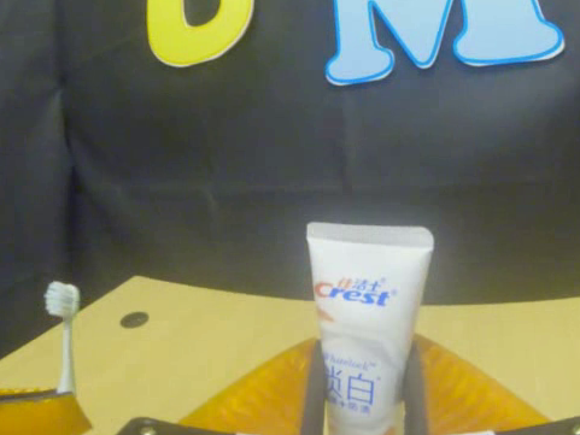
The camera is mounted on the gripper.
Does the spot at x=302, y=24 fall at a range of less than 110 centimeters from the camera? (Y/N)

Y.

The toothpaste near x=369, y=325: more than 20 centimeters from the lens or not? (Y/N)

N.

distance camera the spot at x=482, y=354
I need it in cm. Round it. Just the number.

39

From this vantage point, how far off is the spot at x=160, y=30, in cm? Round it. Just the number.

66

Q: distance between the spot at x=461, y=265 and the toothpaste near x=369, y=325, in cm? Round it. Just the number.

49

I want to know how far the spot at x=578, y=280 is from the camera. I need it in cm. Round it. Just the number.

46

What is the depth value of the spot at x=432, y=336, in cm? Round it. Just the number.

45

